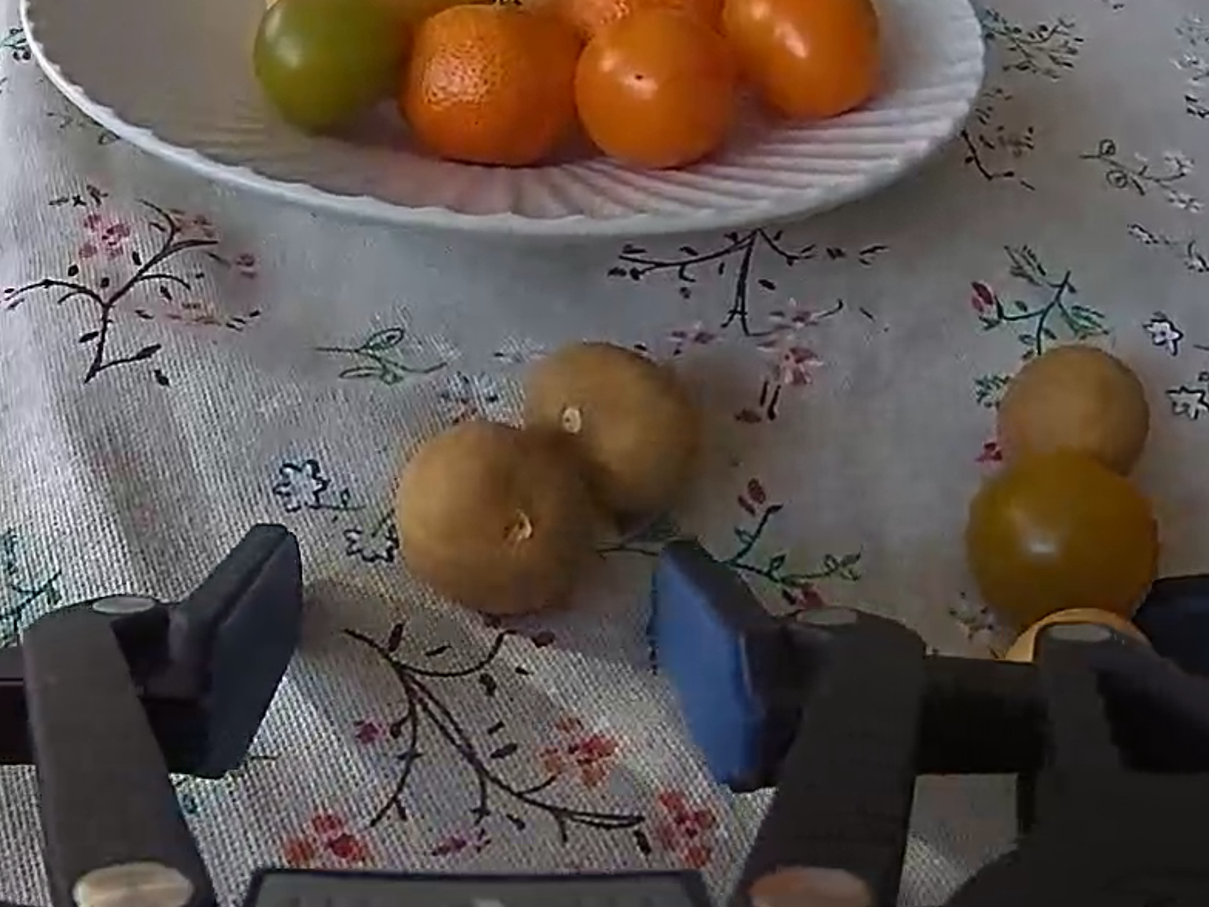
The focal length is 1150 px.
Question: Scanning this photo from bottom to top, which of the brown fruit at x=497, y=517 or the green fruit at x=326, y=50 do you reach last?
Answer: The green fruit

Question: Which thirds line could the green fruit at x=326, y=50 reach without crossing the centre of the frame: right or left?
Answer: Left

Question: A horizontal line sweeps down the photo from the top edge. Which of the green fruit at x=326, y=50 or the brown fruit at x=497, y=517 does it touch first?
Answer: The green fruit

